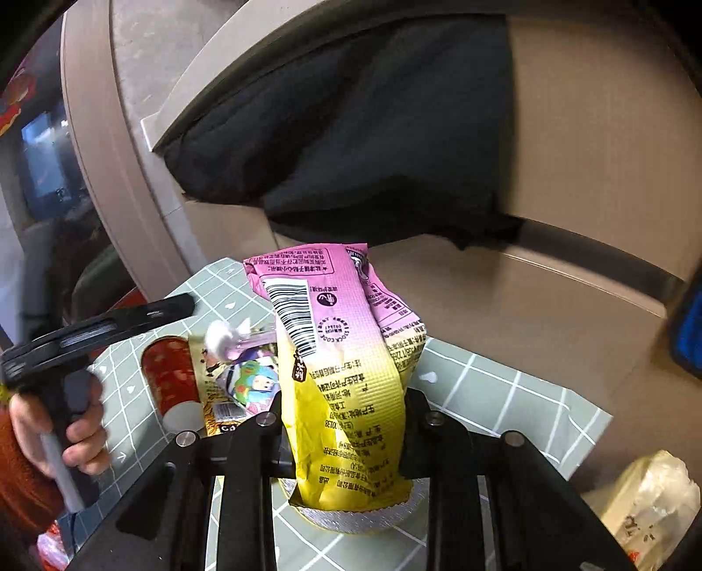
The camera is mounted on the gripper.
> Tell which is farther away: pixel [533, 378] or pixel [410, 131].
pixel [533, 378]
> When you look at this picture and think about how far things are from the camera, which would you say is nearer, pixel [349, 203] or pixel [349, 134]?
pixel [349, 134]
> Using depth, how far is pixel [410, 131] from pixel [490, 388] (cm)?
20.3
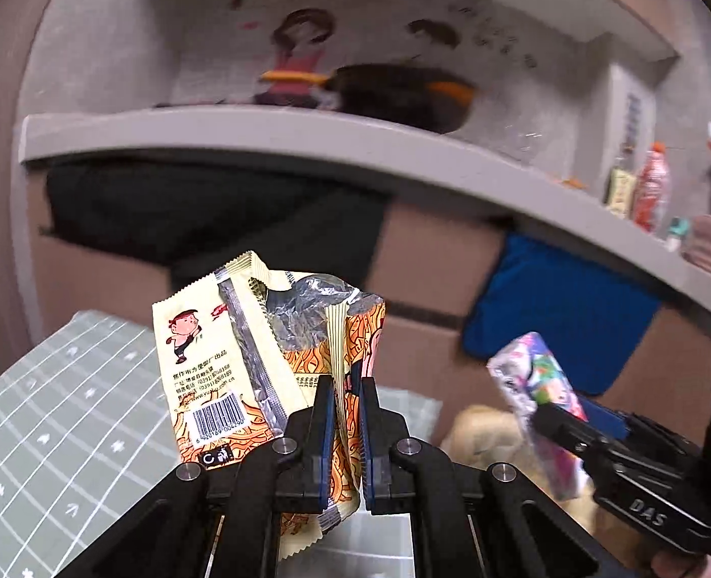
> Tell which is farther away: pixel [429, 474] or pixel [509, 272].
pixel [509, 272]
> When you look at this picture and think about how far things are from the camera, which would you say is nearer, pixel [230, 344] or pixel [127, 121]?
pixel [230, 344]
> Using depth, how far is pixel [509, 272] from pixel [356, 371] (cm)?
31.3
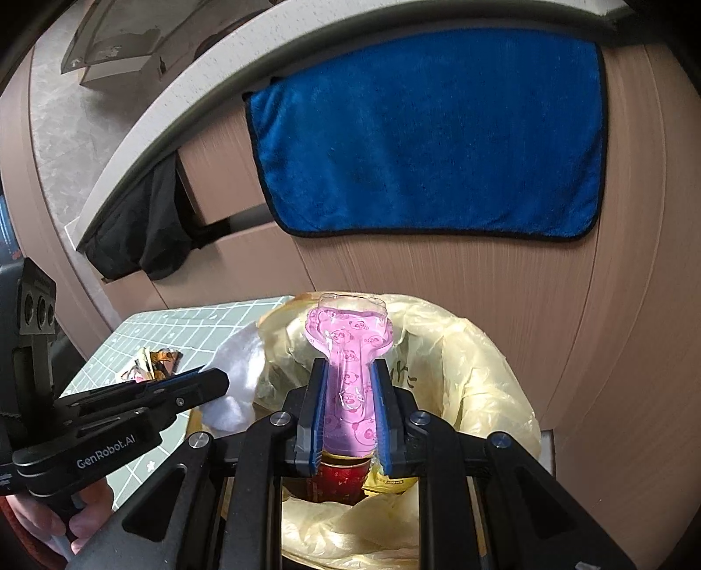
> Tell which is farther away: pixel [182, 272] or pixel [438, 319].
pixel [182, 272]
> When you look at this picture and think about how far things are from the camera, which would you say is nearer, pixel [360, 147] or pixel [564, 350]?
pixel [360, 147]
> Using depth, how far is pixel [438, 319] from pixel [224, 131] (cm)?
31.4
